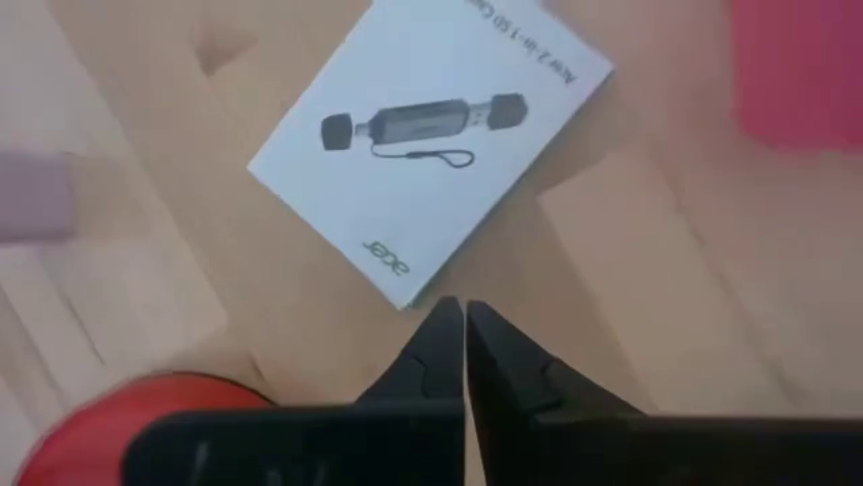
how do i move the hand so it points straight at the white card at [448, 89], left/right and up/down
0.4 centimeters left and 5.1 centimeters up
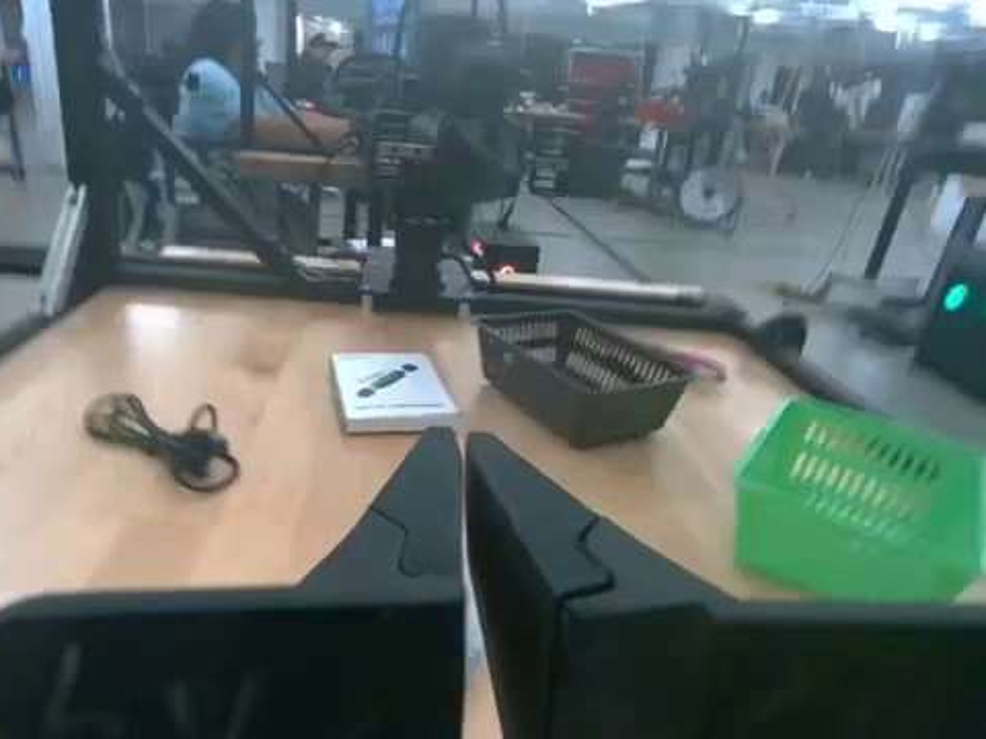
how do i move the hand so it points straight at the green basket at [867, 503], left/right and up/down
29.0 centimeters right and 17.6 centimeters down
